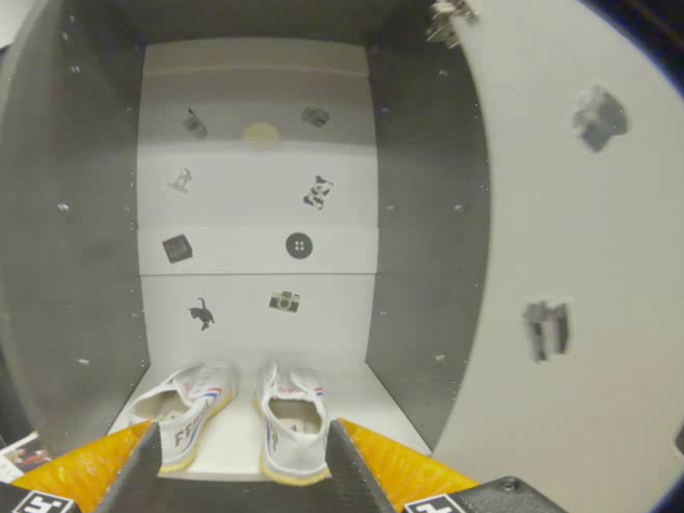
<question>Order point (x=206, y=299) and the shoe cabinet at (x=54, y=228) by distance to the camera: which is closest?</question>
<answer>The shoe cabinet at (x=54, y=228)</answer>
